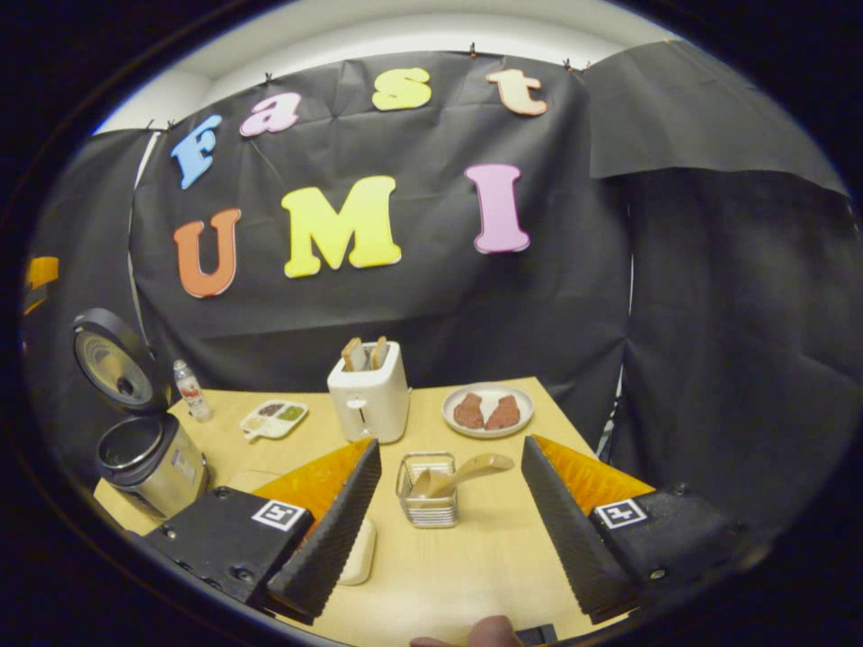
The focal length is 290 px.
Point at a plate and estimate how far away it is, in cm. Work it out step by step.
Position in the image: (488, 389)
Opposite edges: (442, 410), (532, 410)
Span in the image = 532 − 442 = 90 px
True span ≈ 19.8 cm
Distance from the camera = focal length × true span / span in the image = 290 × 19.8 / 90 = 63.8 cm
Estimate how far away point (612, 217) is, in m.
0.789
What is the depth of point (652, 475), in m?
0.688
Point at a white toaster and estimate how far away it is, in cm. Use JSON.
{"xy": [369, 392], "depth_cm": 49.1}
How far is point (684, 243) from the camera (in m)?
0.564
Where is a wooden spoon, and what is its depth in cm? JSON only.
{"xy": [432, 486], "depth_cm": 32.7}
